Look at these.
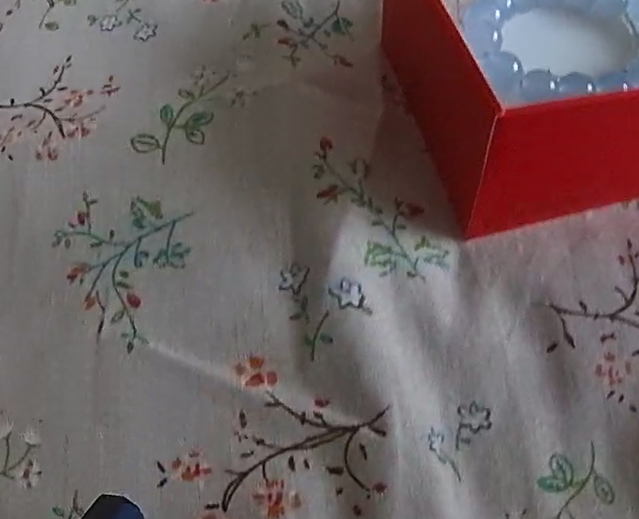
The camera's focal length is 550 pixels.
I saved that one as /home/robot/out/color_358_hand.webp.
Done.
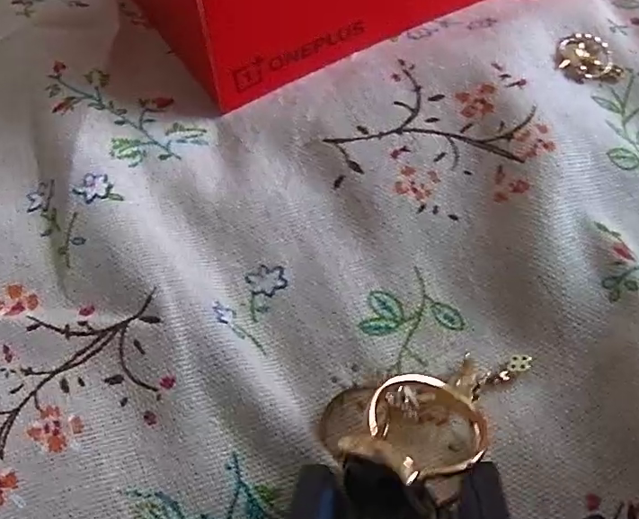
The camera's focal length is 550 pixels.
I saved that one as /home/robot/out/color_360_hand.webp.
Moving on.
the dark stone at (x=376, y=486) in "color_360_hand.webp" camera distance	4.4 inches
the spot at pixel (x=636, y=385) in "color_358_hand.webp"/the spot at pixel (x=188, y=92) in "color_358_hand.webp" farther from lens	The spot at pixel (x=188, y=92) in "color_358_hand.webp"
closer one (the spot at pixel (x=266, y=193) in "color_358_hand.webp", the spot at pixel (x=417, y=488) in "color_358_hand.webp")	The spot at pixel (x=417, y=488) in "color_358_hand.webp"
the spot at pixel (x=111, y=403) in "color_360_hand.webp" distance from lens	5.1 inches
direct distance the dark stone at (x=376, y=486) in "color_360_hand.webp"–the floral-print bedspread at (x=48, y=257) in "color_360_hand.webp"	3.7 inches
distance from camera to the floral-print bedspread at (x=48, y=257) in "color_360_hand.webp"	5.8 inches
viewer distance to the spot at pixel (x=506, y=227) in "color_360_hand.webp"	5.8 inches
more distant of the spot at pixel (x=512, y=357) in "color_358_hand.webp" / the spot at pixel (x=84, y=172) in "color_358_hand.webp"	The spot at pixel (x=84, y=172) in "color_358_hand.webp"
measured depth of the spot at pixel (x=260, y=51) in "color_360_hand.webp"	6.6 inches
